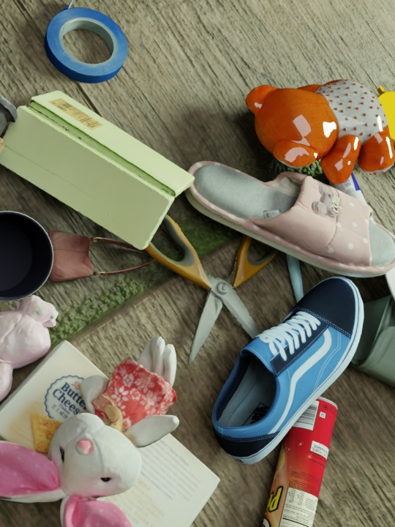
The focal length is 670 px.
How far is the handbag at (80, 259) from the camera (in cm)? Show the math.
Opposite edges: (53, 262), (153, 261)
Actual size parallel to the image plane: about 10.7 cm
Size in the image = sqrt((153 - 53)^2 + (262 - 261)^2) = 100 px
Depth = focal length * actual size / size in the image = 670 * 10.7 / 100 = 71.7 cm
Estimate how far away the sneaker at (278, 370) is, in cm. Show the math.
Opposite edges: (357, 288), (218, 443)
Actual size parallel to the image plane: about 22.0 cm
Size in the image = sqrt((357 - 218)^2 + (443 - 288)^2) = 208 px
Depth = focal length * actual size / size in the image = 670 * 22.0 / 208 = 70.9 cm
